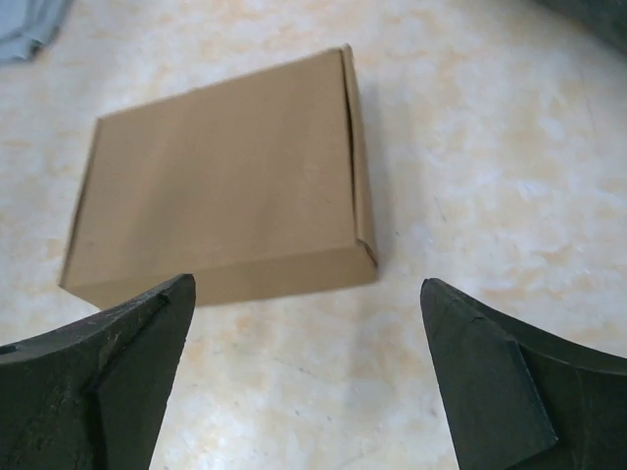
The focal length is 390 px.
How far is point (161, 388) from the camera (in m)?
0.119
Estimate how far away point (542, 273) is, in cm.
26.7
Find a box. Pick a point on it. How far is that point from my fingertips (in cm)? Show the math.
Where the fingertips would meet: pixel (303, 290), depth: about 14.9 cm
Box: pixel (231, 183), depth: about 29.6 cm
Forward = object depth - fingertip depth = 29.6 - 14.9 = 14.7 cm
Right of the fingertips: about -5.9 cm
Down from the fingertips: about -6.2 cm
Total distance = sqrt(forward^2 + right^2 + down^2) = sqrt(14.7^2 + (-5.9)^2 + (-6.2)^2) = 17.0 cm
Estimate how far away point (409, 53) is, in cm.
37.6
